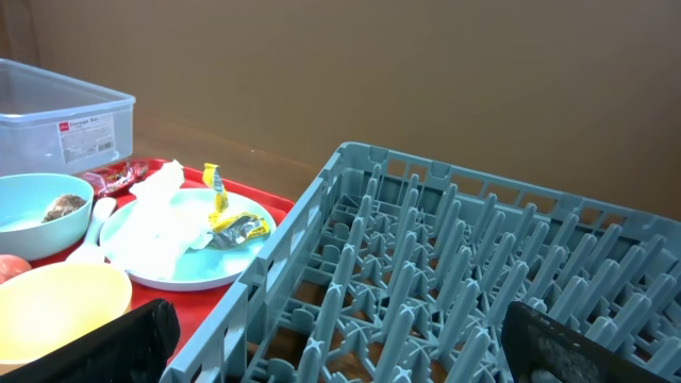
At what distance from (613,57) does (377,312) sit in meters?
0.479

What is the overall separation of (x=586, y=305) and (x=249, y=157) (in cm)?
55.6

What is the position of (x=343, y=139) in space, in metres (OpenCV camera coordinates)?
(0.011, -0.094, 0.642)

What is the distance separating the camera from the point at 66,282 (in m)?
0.227

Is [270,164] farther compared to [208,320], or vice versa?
[270,164]

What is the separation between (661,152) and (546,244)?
213 mm

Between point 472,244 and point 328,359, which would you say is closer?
point 328,359

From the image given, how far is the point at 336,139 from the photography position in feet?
2.120

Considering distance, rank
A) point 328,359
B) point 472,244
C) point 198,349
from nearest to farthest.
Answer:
point 198,349, point 328,359, point 472,244

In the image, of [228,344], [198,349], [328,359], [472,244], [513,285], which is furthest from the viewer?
[472,244]

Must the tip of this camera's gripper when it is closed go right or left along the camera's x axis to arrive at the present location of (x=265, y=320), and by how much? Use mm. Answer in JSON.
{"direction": "left", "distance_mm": 57}

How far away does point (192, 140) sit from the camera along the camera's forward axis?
684mm

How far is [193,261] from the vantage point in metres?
0.368

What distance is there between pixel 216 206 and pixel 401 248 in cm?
21.5

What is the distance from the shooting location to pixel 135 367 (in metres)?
0.079

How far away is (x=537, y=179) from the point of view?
562mm

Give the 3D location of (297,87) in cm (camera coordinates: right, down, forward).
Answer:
(-7.3, -18.8, 63.2)

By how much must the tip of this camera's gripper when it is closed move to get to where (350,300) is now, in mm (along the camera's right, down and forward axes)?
(14, 78, 259)

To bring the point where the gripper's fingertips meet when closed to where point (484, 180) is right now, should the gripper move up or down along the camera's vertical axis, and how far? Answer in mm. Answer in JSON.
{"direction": "up", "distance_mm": 50}

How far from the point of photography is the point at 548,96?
1.697 ft

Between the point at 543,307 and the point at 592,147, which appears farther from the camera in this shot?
the point at 592,147

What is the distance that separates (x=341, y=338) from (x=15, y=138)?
0.439 meters

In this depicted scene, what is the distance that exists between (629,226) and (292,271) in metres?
0.487

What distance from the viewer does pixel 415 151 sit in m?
0.608

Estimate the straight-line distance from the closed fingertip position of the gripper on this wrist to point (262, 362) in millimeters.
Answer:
208

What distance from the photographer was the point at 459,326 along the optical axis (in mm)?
304

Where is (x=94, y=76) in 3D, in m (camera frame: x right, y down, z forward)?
(-0.548, -0.258, 0.771)
